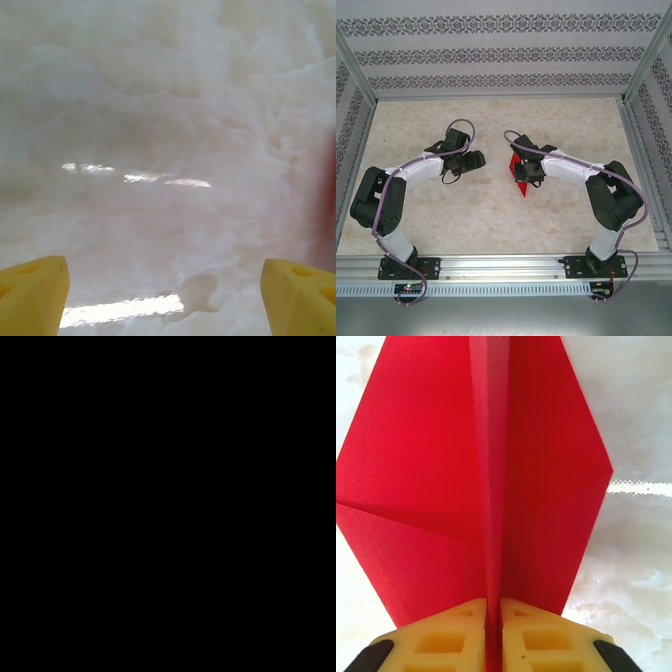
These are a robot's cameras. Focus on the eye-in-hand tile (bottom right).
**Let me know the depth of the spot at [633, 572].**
12.2 cm.

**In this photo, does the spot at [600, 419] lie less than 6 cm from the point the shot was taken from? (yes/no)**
No.

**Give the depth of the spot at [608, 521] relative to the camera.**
12.0 cm.

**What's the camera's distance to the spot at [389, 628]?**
13.9 cm.

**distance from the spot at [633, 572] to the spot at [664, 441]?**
5.7 cm.

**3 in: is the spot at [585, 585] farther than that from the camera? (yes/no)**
Yes.

